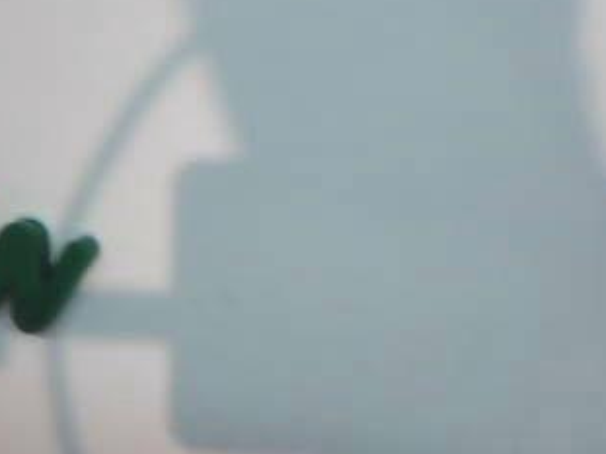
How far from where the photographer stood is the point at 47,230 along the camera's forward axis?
0.195 meters

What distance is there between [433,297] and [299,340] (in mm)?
31

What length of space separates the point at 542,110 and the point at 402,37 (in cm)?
3.2

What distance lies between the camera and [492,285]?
186 millimetres

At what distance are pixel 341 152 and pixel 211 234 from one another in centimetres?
3.3

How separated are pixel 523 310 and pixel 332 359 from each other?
0.042 m

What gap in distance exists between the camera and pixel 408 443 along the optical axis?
0.194m

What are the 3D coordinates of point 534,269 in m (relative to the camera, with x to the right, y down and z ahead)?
(0.048, 0.009, 0.184)

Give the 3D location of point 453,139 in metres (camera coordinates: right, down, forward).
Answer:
(0.031, -0.018, 0.182)

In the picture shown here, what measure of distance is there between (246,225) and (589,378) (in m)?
0.079

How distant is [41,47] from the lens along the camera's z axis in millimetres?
188

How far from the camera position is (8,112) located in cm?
19.2

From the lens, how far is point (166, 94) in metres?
0.187

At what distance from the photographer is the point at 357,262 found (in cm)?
18.8

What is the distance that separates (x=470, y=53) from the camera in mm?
178

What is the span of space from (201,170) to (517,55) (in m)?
0.069

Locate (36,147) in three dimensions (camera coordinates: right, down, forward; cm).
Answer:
(-5.8, -1.7, 19.2)

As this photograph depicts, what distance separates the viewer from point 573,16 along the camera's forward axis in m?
0.175
